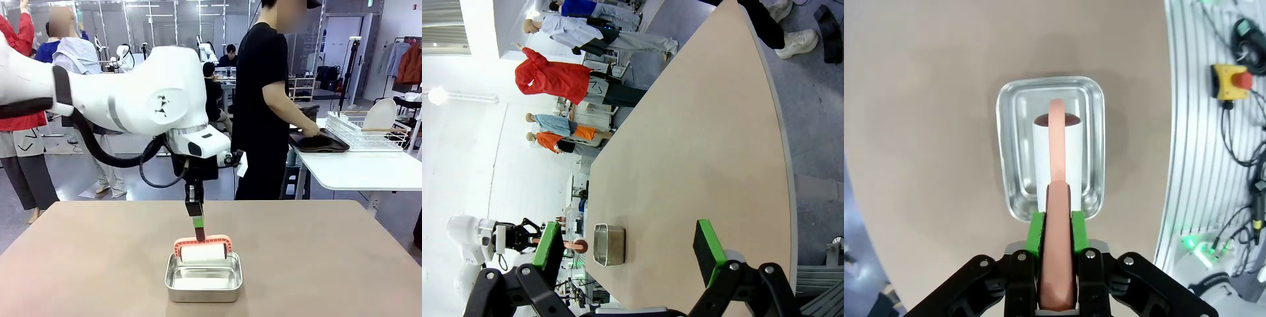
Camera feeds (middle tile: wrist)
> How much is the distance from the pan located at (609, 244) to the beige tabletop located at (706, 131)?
Approximately 41.6 centimeters.
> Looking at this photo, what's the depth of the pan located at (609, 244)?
Estimated at 62.5 centimeters.
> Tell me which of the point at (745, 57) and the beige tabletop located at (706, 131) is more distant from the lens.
The beige tabletop located at (706, 131) is further.
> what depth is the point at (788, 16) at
Roughly 102.4 centimeters from the viewpoint.
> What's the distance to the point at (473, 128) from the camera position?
435.0 centimeters, roughly.
